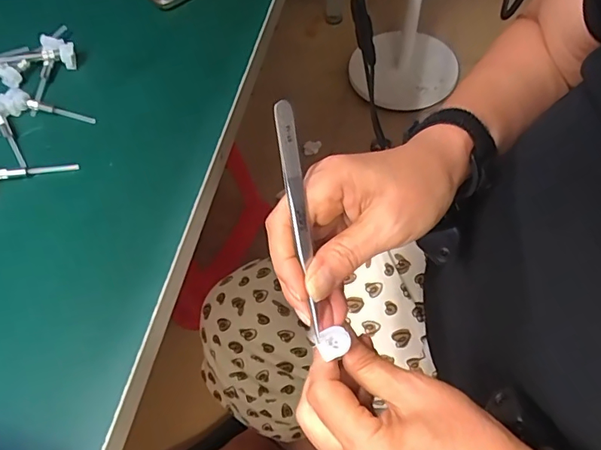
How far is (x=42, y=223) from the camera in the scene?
304 millimetres

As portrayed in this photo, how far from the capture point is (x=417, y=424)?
234 millimetres

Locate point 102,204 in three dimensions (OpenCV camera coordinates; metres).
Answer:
(-0.129, -0.013, 0.309)

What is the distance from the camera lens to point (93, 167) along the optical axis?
0.322m

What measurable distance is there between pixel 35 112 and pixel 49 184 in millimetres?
68

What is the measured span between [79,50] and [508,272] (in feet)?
1.196

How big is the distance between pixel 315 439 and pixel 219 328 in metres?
0.294

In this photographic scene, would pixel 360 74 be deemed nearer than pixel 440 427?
No

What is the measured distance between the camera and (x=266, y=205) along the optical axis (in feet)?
3.676

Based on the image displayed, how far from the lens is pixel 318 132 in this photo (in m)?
1.246

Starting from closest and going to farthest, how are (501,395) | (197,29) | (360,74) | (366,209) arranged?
(366,209) < (501,395) < (197,29) < (360,74)

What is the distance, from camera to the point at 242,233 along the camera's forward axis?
1096 millimetres

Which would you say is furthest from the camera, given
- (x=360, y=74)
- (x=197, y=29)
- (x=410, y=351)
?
(x=360, y=74)

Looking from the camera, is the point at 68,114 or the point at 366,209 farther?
the point at 68,114

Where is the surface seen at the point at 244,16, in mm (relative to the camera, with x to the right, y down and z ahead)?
(-46, -169, 386)

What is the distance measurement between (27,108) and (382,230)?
10.83 inches

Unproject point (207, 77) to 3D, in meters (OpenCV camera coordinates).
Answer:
(-0.068, -0.107, 0.345)

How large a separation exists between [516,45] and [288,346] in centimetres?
36.3

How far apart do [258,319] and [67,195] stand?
264mm

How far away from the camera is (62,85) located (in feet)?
1.178

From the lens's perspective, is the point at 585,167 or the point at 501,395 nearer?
the point at 585,167

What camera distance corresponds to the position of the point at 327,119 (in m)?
1.260

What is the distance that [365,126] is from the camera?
1284mm
